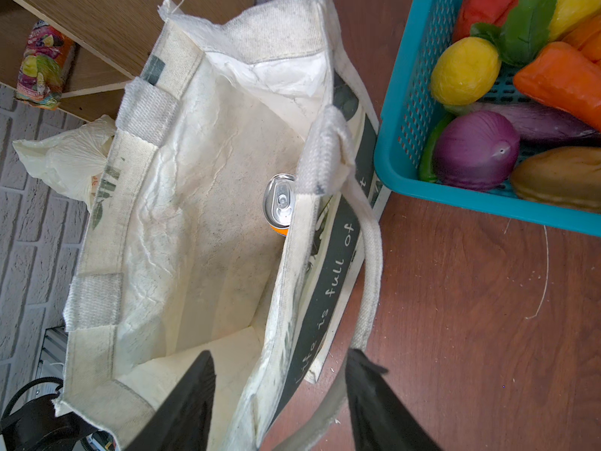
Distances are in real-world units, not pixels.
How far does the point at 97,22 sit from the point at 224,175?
0.205m

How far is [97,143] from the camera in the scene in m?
0.421

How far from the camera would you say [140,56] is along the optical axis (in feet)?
0.963

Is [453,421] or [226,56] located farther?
[453,421]

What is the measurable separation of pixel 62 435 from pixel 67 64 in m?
0.557

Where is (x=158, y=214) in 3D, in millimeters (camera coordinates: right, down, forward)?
(-131, -10, 222)

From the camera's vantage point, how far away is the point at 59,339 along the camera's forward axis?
1.957 feet

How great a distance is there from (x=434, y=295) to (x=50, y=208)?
855 mm

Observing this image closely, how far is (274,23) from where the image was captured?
14.0 centimetres

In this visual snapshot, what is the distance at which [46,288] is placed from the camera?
0.611m

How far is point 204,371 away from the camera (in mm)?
81

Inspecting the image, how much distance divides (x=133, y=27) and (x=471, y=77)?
0.371 metres

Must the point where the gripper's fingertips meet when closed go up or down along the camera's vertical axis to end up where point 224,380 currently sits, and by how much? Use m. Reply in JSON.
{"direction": "down", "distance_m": 0.087}

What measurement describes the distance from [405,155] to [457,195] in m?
0.080

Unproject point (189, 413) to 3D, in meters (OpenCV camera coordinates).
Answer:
(-0.031, 0.048, 0.068)

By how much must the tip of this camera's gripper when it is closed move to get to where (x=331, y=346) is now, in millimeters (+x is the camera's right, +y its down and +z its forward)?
(49, 102, 250)

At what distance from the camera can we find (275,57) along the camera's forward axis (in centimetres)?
15.2

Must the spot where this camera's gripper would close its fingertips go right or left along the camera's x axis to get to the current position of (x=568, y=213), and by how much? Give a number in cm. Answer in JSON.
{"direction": "right", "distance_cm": 19.1}

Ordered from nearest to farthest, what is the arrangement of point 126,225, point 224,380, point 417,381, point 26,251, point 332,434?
point 126,225 < point 224,380 < point 417,381 < point 332,434 < point 26,251

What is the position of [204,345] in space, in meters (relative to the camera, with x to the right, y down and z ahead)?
(-0.108, 0.125, 0.278)

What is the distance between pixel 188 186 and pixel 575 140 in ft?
1.175

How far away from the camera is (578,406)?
0.848ft

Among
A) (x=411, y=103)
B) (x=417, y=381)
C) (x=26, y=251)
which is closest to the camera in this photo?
(x=411, y=103)

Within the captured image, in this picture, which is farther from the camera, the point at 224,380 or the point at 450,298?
the point at 450,298

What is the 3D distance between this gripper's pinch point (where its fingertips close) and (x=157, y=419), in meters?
0.042

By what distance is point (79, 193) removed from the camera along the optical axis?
440 millimetres

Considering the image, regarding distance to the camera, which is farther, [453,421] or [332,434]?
[332,434]
